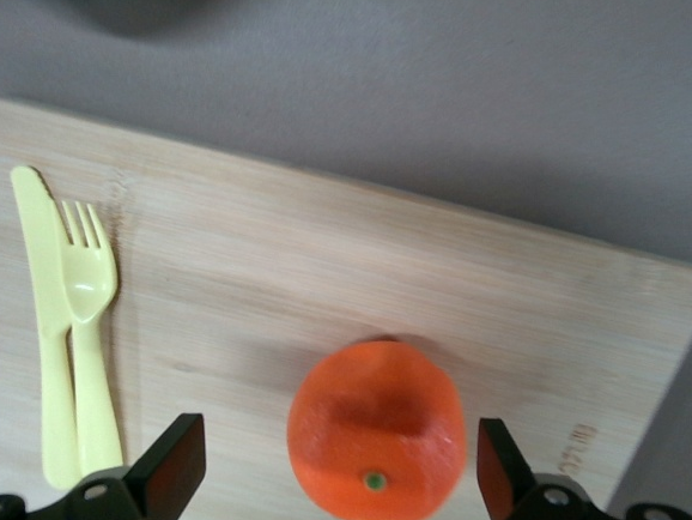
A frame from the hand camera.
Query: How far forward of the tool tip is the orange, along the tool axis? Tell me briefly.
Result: Still 0.6 cm.
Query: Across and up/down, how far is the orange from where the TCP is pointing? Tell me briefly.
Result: The move is 1.3 cm to the right and 0.0 cm up.
